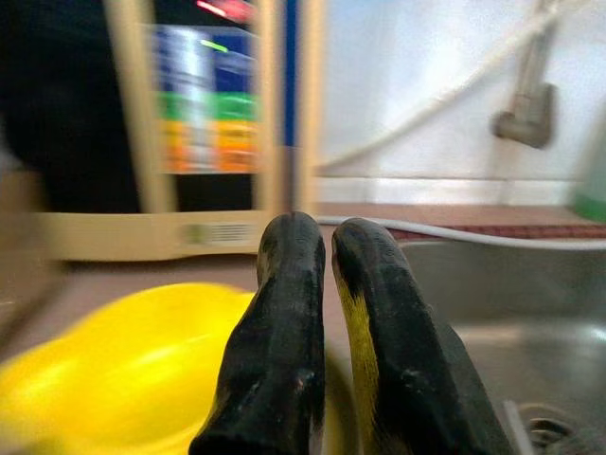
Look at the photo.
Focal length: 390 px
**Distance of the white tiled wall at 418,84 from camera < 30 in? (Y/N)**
Y

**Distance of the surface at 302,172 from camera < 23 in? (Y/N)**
Y

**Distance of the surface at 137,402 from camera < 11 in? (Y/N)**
Y

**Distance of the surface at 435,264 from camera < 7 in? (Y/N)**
N

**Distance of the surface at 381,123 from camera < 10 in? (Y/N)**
N

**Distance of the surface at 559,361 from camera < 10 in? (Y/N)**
N

